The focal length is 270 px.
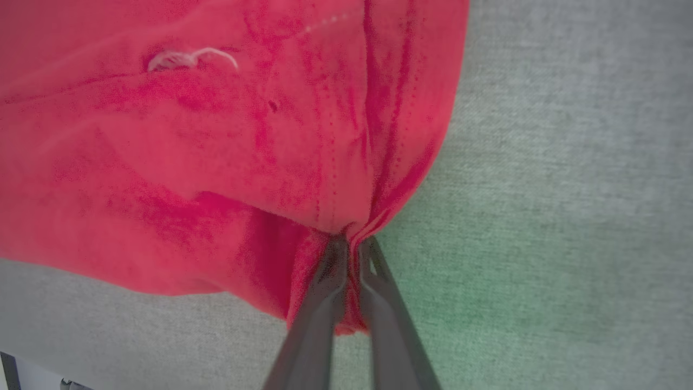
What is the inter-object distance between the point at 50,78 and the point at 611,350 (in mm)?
241

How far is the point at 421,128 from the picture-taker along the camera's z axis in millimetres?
83

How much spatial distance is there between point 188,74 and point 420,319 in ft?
0.41

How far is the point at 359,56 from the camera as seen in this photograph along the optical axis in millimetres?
83

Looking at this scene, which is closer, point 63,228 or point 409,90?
point 409,90

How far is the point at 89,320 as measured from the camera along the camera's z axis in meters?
0.14

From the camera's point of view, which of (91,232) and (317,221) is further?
(91,232)

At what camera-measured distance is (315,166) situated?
8.9 cm

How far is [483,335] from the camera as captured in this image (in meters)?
0.10

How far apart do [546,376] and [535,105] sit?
0.09 metres

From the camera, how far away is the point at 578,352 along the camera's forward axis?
0.09 m

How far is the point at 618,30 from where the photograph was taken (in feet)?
0.25

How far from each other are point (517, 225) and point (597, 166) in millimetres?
29

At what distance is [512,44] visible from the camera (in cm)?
8.2

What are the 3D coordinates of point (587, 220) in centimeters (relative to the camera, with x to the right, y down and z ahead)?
(7.7, 0.8, 8.4)

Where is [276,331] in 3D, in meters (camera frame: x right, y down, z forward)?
(-0.030, 0.060, 0.117)

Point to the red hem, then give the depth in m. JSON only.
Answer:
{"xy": [336, 206], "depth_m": 0.088}
